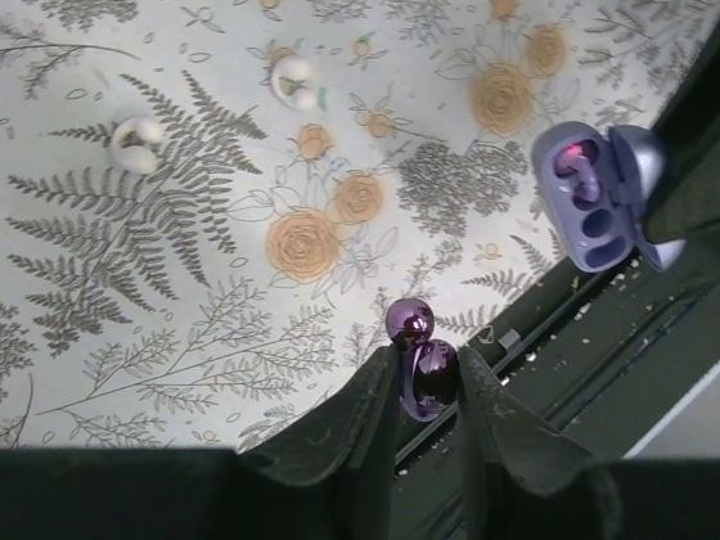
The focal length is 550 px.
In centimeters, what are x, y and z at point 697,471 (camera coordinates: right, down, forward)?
(2.0, 1.2, 3.0)

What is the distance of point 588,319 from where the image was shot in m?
0.37

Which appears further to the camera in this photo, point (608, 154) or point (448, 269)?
point (448, 269)

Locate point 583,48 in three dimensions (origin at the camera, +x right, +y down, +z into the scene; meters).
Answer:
(0.140, -0.139, 0.334)

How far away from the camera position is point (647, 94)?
0.35m

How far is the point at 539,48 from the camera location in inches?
12.93

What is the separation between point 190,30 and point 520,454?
11.02 inches

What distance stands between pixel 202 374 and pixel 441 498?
17.6cm

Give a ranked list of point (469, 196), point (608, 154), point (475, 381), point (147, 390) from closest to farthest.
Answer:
point (475, 381), point (608, 154), point (147, 390), point (469, 196)

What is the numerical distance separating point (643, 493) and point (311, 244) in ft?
0.96

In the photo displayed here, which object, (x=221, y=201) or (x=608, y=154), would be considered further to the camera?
(x=221, y=201)

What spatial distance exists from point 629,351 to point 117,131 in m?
0.35

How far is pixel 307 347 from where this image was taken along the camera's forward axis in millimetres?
329

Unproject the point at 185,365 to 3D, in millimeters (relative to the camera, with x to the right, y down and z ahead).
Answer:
(-94, 53, 316)

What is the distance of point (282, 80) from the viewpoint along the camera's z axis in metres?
0.30

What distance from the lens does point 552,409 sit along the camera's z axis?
37.1 centimetres

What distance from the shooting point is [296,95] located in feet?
0.98

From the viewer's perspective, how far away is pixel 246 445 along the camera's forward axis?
331 mm

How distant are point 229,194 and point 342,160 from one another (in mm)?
64

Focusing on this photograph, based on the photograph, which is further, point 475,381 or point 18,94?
point 18,94

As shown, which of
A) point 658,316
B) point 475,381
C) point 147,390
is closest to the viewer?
point 475,381

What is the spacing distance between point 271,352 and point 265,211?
0.08 meters

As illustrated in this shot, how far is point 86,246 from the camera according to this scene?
11.70 inches
